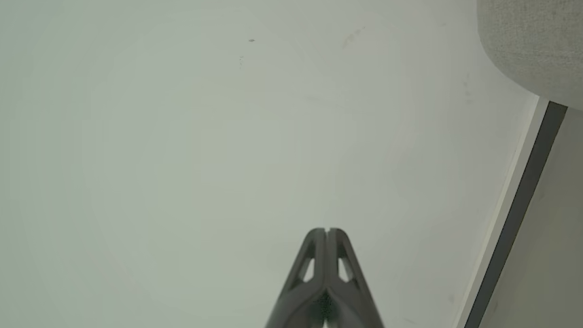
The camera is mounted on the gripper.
(1) What's the z-distance of the surface at x=45, y=89 from the camera? Report lengths in inches. Number only.
Solution: 25.0
(2) What distance is the surface at x=90, y=91 from the camera at? Report lengths in inches. Number only.
Solution: 24.9
(3) depth from camera for the surface at x=528, y=64
Report lengths in inches. Number only.
Solution: 10.9
